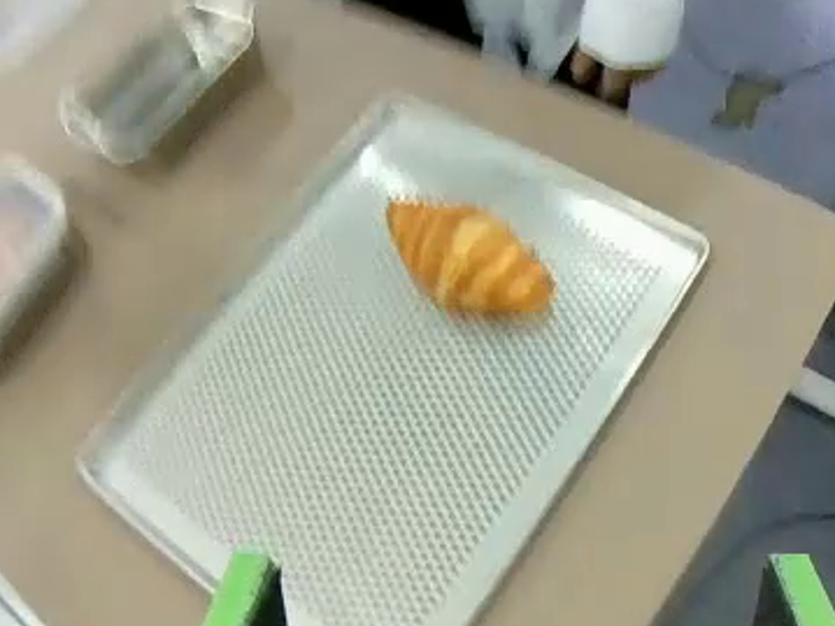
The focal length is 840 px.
> What depth does the camera see the golden flaky croissant @ (461, 254) at? (in cm) Tell me briefly.
Close to 58.4 centimeters.
> Let me check the distance from the golden flaky croissant @ (461, 254) to the perforated metal tray @ (352, 429). (in cm) Tell me briefly.
My estimate is 14.4 centimeters.
> How wide is the golden flaky croissant @ (461, 254), so I know how far to open the claw? (in cm) Tell me briefly.
About 7.3 centimeters across.
> Measure the golden flaky croissant @ (461, 254) for me, longest side. (in cm) Tell me briefly.
It comes to about 10.5 centimeters.
